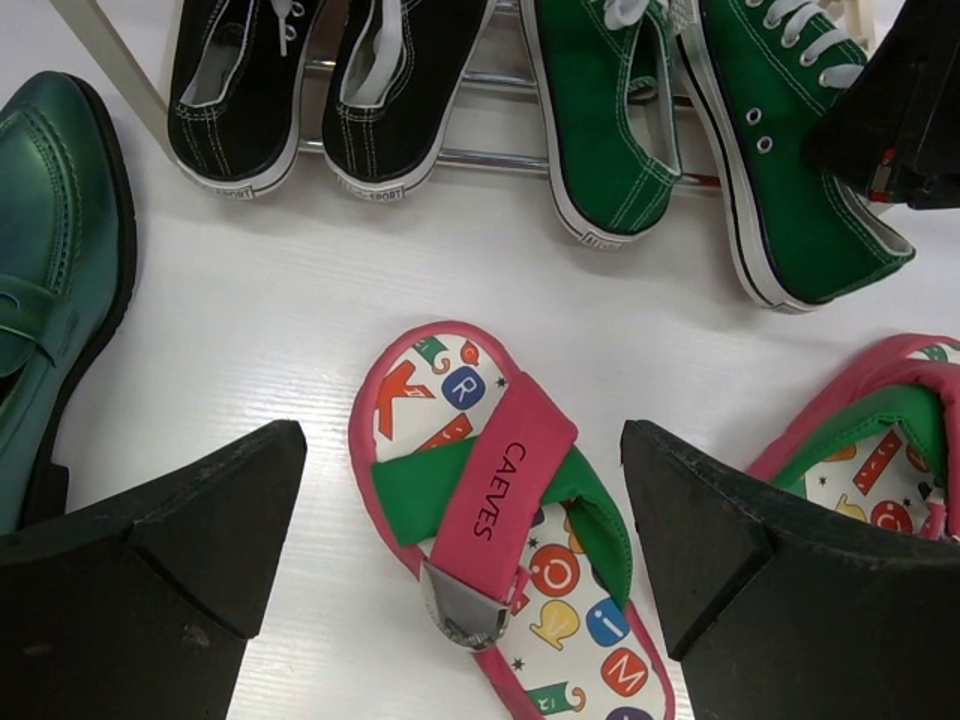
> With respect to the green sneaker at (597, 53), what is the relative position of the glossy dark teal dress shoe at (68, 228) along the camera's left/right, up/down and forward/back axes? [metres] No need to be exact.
Left: 0.28 m, down: 0.10 m and back: 0.03 m
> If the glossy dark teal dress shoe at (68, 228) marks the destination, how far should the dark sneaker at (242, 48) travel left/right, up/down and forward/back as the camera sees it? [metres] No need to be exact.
Left: 0.10 m, down: 0.08 m and forward: 0.02 m
